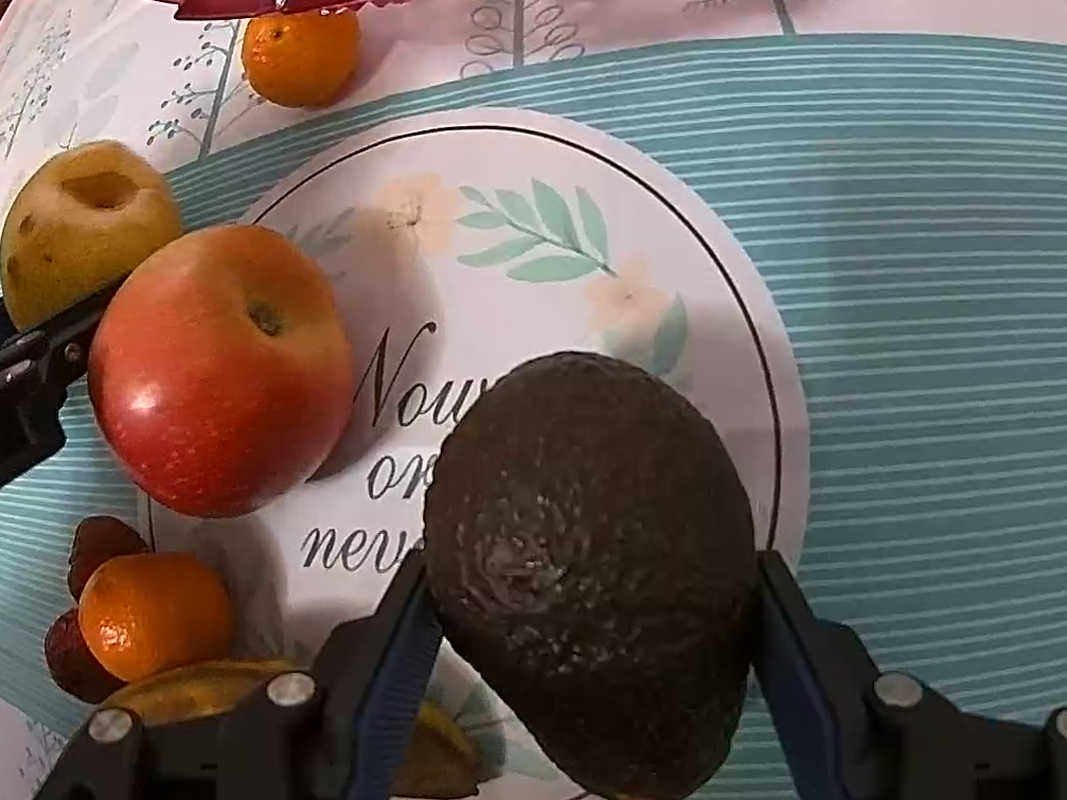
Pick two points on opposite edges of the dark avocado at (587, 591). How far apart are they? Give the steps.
Physical size ~ 5.2 cm
Opposite edges: (486, 679), (734, 466)
Size in the image = sqrt((734 - 486)**2 + (679 - 466)**2) = 327 px
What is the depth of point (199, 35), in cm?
22.4
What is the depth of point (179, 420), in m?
0.11
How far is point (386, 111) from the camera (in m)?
0.18
